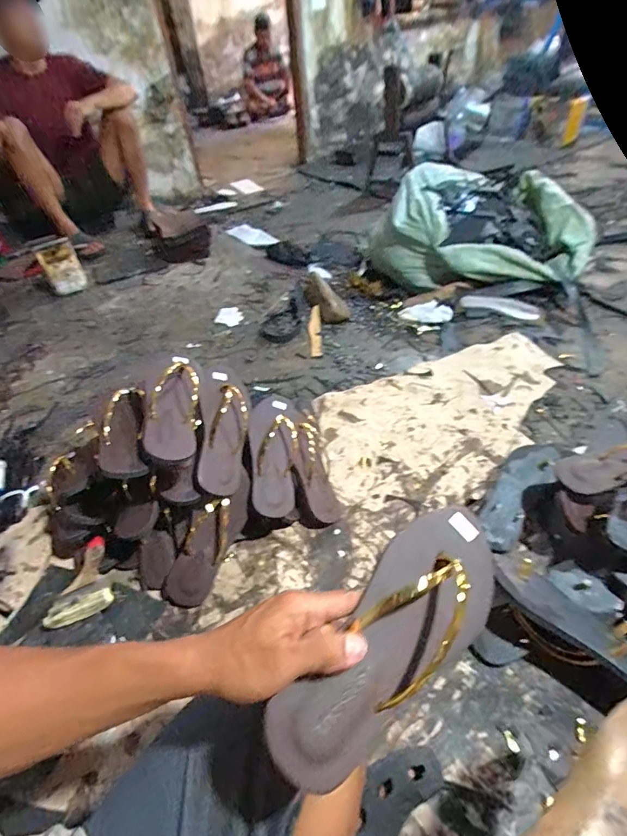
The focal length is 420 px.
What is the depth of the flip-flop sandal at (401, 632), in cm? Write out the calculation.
Opposite edges: (482, 531), (275, 767)
Physical size ~ 23.9 cm
Size in pixels = sqrt((482 - 275)**2 + (767 - 531)**2) = 314 px
Distance from the camera = focal length * physical size / size in pixels = 420 * 23.9 / 314 = 32.0 cm
